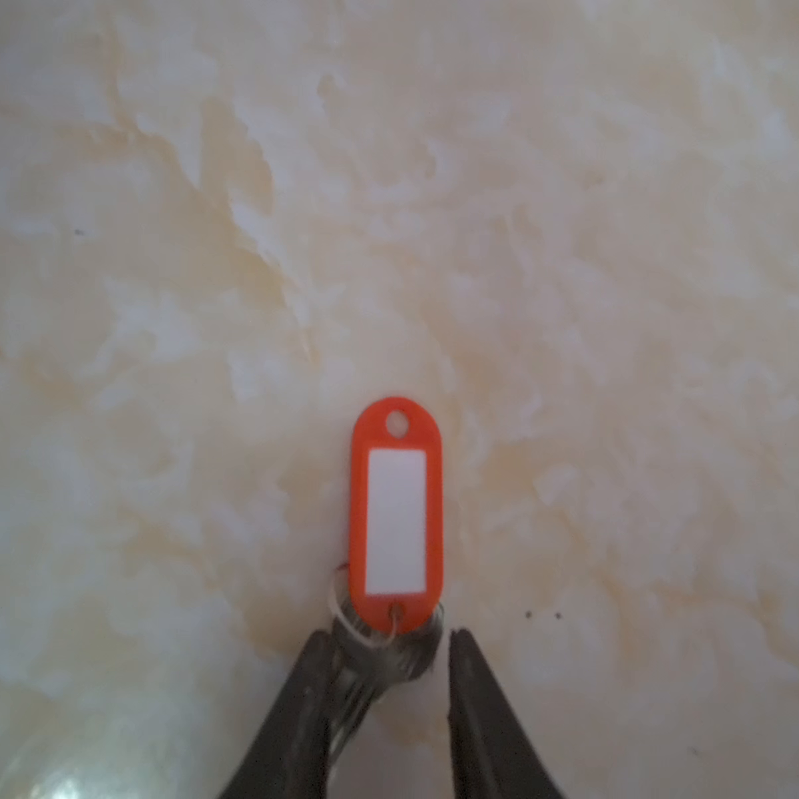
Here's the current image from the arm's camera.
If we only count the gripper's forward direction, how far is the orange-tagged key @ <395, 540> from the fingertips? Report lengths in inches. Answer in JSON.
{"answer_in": 0.6}
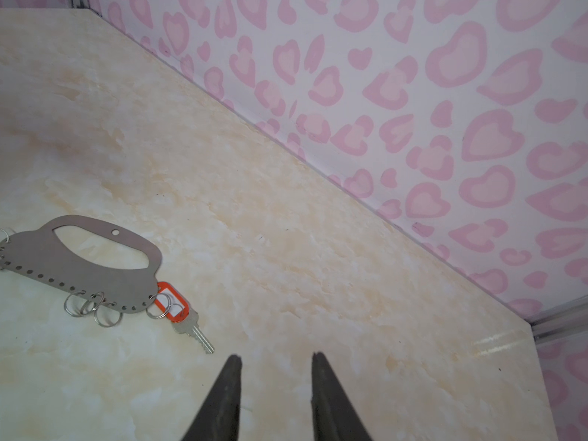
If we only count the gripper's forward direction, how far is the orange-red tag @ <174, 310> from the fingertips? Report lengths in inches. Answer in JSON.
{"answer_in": 5.3}
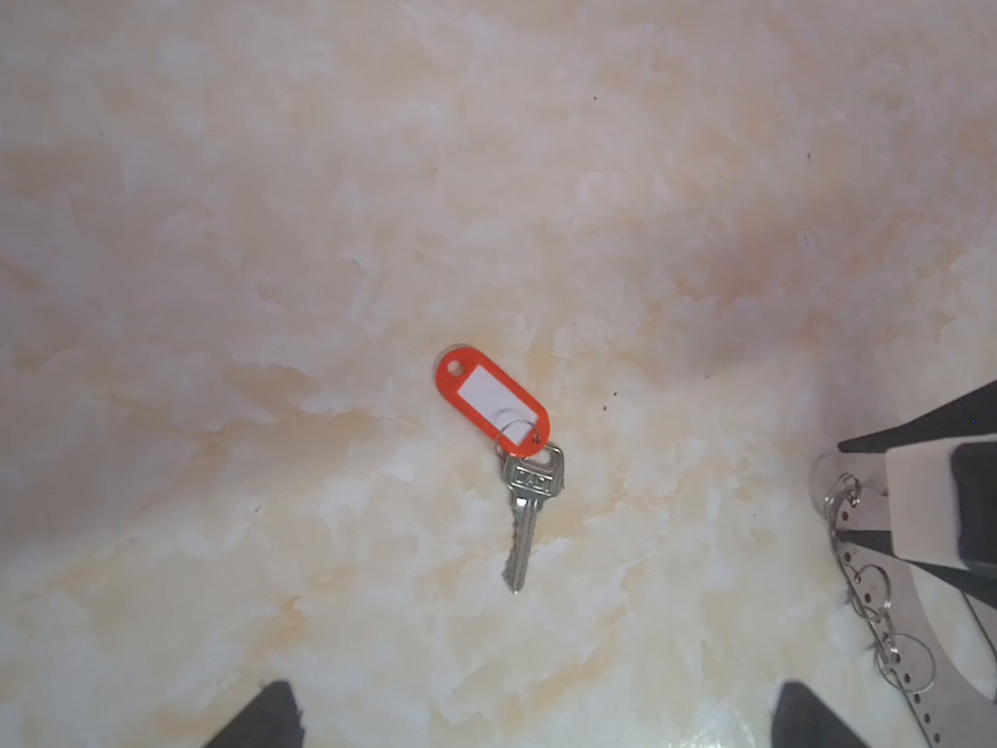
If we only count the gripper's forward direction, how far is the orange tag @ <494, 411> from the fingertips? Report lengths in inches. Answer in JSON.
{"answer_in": 4.9}
